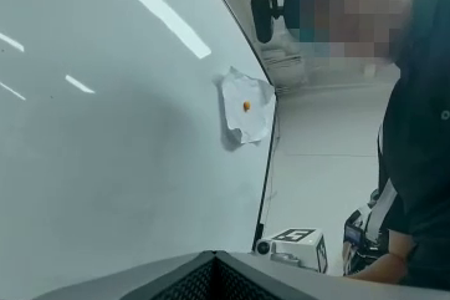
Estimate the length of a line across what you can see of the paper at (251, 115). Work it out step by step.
Actual size: about 17.4 cm
Endpoints: (245, 75), (256, 140)
Size in the image = sqrt((256 - 245)^2 + (140 - 75)^2) = 66 px
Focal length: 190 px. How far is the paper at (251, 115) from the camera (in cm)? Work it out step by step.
Distance from the camera = focal length * actual size / size in the image = 190 * 17.4 / 66 = 50.1 cm
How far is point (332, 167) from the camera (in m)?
1.780
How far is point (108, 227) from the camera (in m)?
0.209
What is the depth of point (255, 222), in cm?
50.3
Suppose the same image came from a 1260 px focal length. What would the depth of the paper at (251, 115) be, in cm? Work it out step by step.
Distance from the camera = focal length * actual size / size in the image = 1260 * 17.4 / 66 = 332.2 cm
